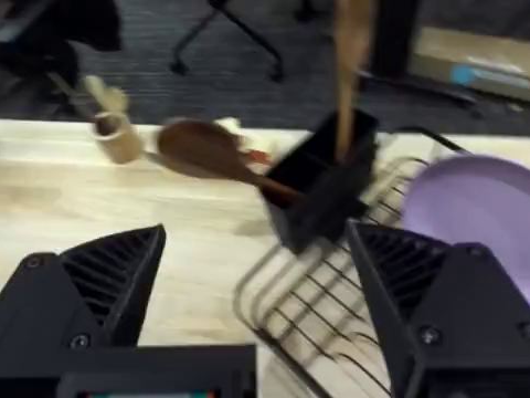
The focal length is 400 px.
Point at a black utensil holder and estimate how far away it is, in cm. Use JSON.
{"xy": [331, 181], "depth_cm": 42.3}
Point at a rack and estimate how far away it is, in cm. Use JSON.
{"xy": [300, 307], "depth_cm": 47.4}
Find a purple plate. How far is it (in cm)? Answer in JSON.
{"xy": [484, 200], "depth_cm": 40.3}
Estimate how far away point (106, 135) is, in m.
0.613
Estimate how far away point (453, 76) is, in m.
1.862
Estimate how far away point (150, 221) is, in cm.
56.5
